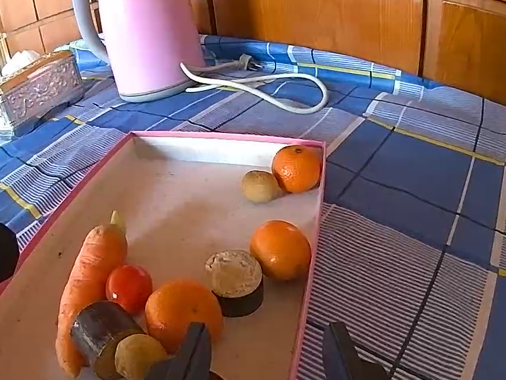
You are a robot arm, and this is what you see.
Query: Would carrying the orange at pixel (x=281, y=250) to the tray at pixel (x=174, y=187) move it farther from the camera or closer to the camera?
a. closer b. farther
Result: b. farther
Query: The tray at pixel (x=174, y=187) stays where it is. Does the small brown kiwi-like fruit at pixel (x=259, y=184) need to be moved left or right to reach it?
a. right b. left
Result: b. left
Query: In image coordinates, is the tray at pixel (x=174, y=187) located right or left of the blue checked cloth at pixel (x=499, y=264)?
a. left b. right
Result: a. left
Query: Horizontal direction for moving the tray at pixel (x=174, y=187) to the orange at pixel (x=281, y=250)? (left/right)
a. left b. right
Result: b. right
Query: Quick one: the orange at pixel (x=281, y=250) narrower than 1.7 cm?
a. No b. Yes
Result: a. No
